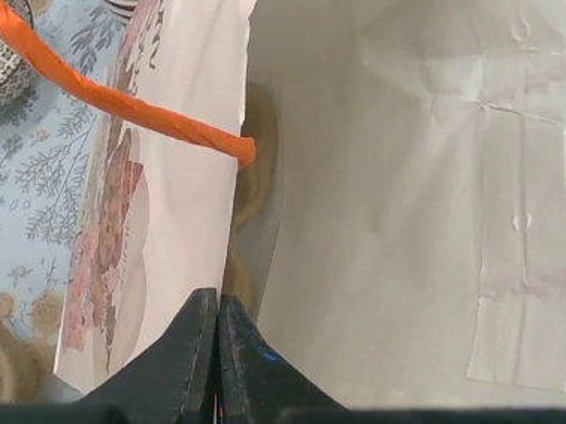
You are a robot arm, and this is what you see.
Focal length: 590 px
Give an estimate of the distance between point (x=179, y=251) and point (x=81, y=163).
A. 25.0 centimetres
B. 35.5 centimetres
B. 35.5 centimetres
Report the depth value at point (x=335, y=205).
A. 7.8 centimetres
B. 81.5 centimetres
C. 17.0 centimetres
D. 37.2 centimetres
D. 37.2 centimetres
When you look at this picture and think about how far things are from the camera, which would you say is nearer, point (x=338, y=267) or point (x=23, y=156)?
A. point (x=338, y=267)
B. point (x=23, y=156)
A. point (x=338, y=267)
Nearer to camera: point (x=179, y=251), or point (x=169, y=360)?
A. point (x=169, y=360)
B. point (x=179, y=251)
A. point (x=169, y=360)
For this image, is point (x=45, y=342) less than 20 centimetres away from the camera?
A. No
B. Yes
A. No
